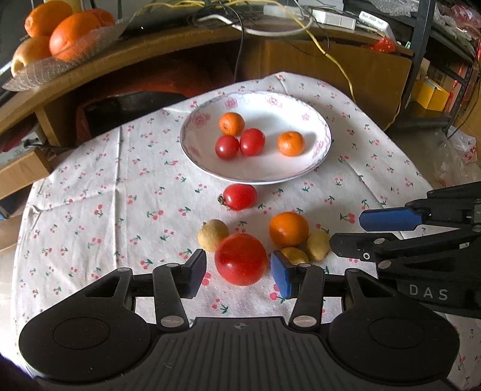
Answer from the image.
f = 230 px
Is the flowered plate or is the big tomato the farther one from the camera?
The flowered plate
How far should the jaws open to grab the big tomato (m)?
0.037 meters
